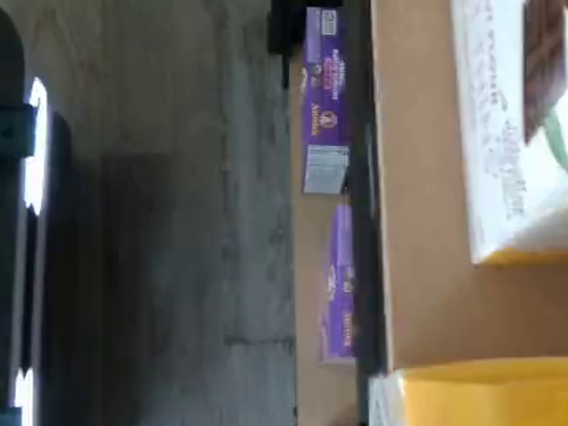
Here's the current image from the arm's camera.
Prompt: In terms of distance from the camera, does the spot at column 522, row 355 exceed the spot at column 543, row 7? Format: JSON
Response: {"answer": true}

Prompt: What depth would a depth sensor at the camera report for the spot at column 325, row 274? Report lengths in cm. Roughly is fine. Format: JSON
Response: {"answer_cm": 83}

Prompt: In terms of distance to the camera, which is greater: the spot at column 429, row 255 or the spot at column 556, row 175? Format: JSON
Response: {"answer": "spot at column 429, row 255"}

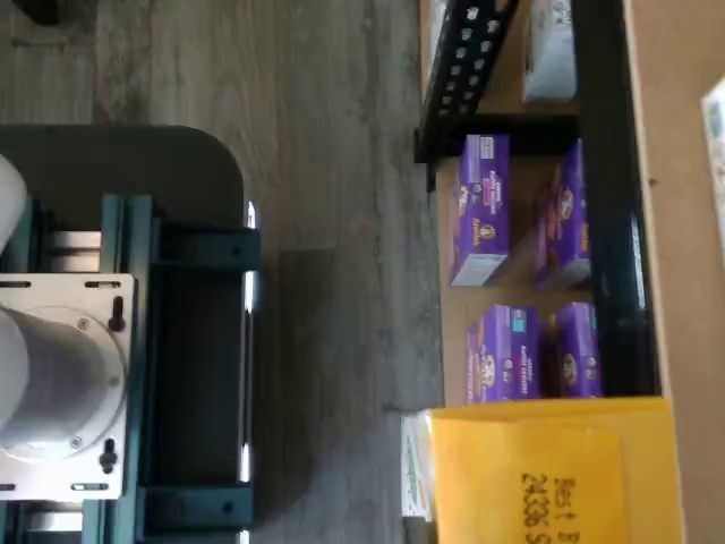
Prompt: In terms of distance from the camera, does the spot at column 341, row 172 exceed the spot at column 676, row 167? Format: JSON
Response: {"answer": true}

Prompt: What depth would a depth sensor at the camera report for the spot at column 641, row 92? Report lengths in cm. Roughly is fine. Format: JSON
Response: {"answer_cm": 30}

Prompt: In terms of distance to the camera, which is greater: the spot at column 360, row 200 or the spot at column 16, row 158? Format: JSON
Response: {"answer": "spot at column 360, row 200"}

